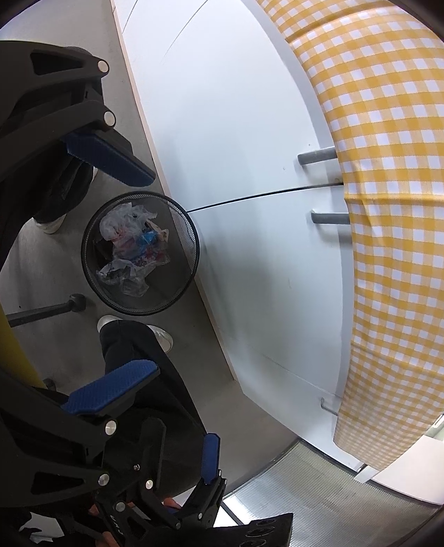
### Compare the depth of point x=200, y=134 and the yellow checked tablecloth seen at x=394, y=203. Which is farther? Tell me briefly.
My answer is point x=200, y=134.

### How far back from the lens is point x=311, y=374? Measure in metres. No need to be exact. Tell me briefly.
Approximately 0.43 meters.

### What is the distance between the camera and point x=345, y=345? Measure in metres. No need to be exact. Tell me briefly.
Roughly 0.31 meters from the viewpoint.

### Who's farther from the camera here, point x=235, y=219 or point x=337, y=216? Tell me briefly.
It would be point x=235, y=219.

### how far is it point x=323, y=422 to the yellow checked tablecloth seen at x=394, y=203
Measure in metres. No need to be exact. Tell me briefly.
They're about 0.61 meters apart.

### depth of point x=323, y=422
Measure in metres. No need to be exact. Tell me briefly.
Point x=323, y=422 sits about 0.47 meters away.

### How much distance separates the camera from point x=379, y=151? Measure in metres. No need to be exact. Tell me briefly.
Close to 0.13 meters.

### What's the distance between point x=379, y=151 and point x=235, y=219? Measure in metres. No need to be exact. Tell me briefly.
Close to 0.32 meters.

